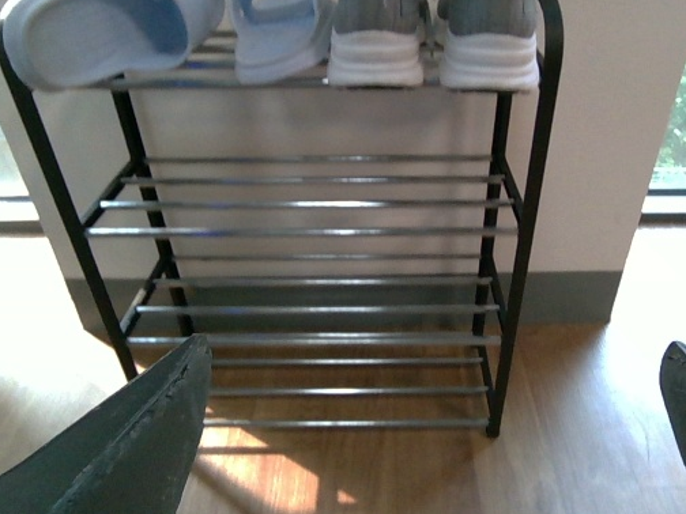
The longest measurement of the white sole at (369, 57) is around 8.1 centimeters.
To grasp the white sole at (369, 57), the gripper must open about 4.8 centimeters.
